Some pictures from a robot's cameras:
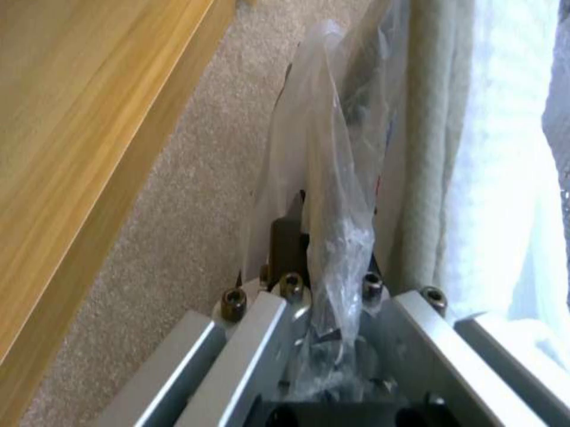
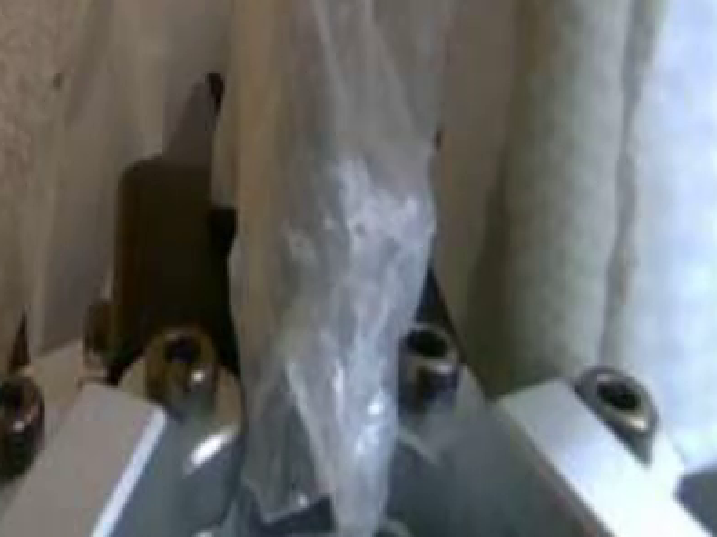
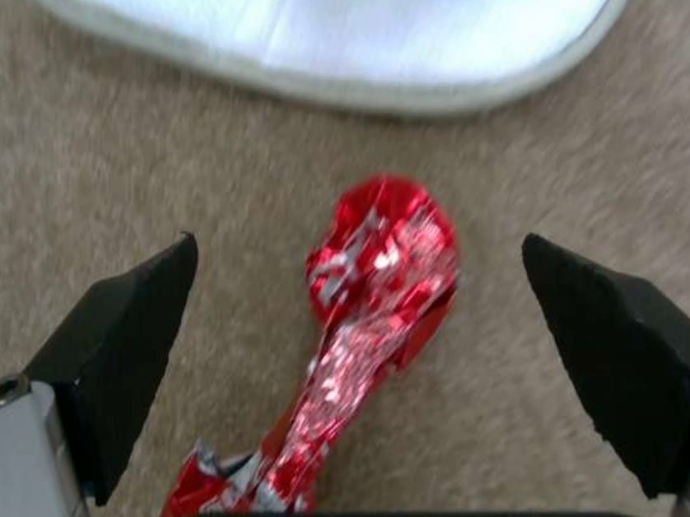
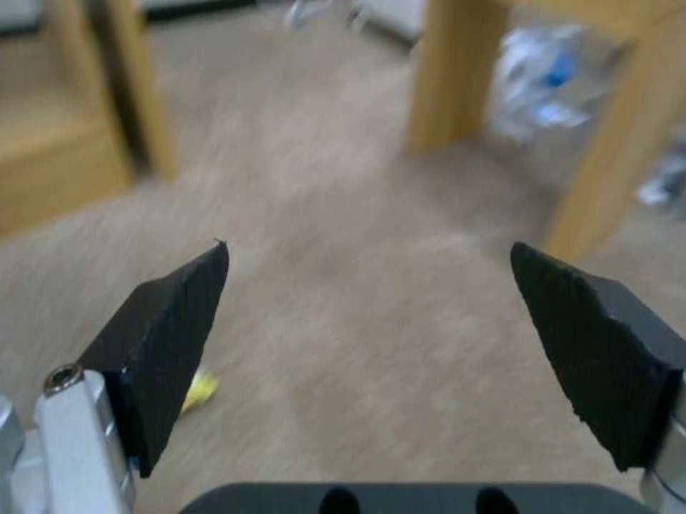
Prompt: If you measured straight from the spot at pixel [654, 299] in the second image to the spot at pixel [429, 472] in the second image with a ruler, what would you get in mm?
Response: 31 mm.

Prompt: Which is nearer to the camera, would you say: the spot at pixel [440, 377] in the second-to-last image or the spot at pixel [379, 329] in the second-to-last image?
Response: The spot at pixel [379, 329] in the second-to-last image.

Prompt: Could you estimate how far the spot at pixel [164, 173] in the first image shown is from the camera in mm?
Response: 390 mm.

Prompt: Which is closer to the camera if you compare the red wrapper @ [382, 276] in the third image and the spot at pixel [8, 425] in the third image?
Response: The spot at pixel [8, 425] in the third image.

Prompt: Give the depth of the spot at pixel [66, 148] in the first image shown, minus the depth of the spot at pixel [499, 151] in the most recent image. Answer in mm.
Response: -550 mm.

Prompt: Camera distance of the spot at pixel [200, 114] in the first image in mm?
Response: 434 mm.

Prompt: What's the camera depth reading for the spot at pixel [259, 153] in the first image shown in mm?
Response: 443 mm.

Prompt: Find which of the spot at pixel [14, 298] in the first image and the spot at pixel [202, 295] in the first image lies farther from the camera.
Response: The spot at pixel [202, 295] in the first image.

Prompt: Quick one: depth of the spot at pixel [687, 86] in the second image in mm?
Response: 108 mm.

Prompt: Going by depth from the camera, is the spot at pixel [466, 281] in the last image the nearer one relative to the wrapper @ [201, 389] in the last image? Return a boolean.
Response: False

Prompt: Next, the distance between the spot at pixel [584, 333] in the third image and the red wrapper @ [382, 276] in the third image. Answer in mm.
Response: 62 mm.

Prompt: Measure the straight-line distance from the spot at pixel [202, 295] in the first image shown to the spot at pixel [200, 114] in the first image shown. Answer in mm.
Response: 204 mm.

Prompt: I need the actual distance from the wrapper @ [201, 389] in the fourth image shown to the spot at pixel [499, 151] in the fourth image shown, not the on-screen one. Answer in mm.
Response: 745 mm.

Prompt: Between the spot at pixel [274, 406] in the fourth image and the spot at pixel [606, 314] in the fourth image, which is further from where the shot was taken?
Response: The spot at pixel [274, 406] in the fourth image.

